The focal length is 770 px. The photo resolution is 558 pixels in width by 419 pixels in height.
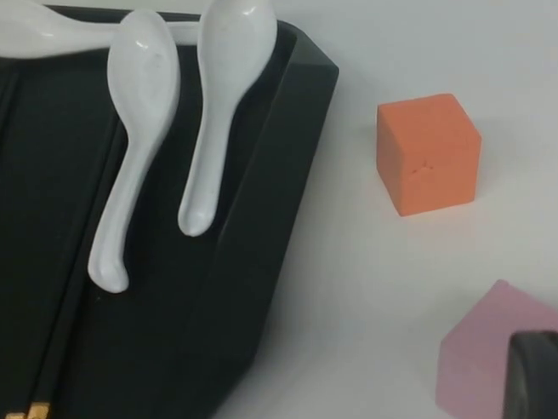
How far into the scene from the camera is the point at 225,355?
0.25 metres

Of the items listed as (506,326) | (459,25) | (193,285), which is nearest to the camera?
(506,326)

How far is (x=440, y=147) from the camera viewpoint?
1.023 ft

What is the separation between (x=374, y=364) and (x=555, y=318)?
2.70 inches

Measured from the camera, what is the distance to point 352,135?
38.4 centimetres

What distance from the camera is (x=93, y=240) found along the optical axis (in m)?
0.31

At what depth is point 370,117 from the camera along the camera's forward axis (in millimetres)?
393

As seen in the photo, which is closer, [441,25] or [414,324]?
[414,324]

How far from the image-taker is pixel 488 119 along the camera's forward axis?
378 mm

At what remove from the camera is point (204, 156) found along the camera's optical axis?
1.075 feet

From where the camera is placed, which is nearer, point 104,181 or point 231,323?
point 231,323

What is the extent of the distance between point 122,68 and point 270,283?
0.14 meters

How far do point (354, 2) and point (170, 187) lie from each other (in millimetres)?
207

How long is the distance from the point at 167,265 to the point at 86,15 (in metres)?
0.19

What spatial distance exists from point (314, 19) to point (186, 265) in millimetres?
223

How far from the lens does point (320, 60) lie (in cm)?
38.2

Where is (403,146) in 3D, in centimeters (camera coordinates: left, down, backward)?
(-5.1, -2.6, -31.4)

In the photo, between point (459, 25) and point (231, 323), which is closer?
point (231, 323)

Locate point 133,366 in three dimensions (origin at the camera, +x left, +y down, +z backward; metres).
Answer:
(0.051, 0.056, -0.278)

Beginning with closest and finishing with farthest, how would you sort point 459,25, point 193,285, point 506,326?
point 506,326
point 193,285
point 459,25

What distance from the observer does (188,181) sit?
327mm

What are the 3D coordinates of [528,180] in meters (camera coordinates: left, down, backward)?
(-0.112, -0.013, -0.341)

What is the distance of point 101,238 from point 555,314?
16.7 cm
